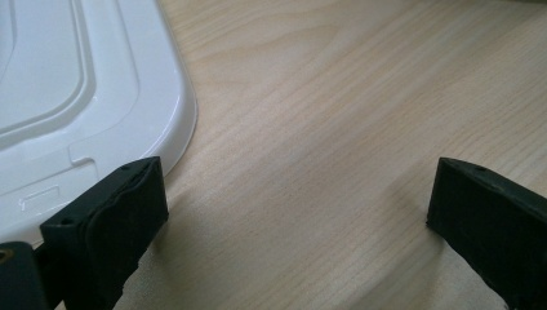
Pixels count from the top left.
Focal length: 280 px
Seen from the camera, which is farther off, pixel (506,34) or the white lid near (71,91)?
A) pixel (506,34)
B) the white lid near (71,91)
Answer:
A)
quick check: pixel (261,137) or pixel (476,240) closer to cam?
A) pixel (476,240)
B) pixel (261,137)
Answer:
A)
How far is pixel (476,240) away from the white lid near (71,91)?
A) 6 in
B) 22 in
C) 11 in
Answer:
A)
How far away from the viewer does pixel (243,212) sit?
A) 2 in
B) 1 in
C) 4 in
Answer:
C)
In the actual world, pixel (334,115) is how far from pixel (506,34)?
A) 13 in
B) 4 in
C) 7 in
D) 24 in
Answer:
B)
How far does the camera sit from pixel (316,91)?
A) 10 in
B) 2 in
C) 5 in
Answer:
C)
